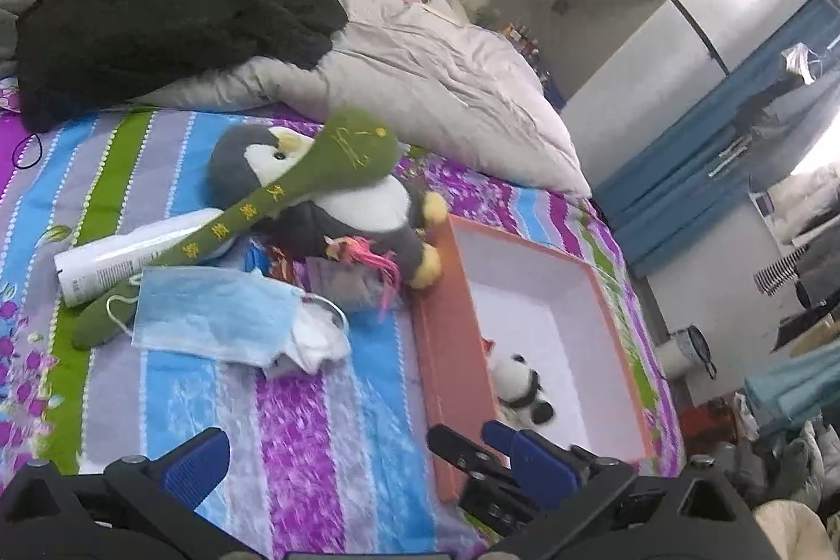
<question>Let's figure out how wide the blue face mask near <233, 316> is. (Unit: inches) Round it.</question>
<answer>About 4 in.</answer>
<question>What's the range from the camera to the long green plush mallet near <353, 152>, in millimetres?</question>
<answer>About 490 mm.</answer>
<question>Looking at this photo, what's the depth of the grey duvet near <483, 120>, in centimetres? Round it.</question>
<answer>About 88 cm.</answer>
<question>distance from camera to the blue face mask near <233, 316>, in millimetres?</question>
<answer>About 449 mm.</answer>
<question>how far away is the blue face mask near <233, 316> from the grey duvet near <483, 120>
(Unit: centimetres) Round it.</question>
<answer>About 75 cm.</answer>
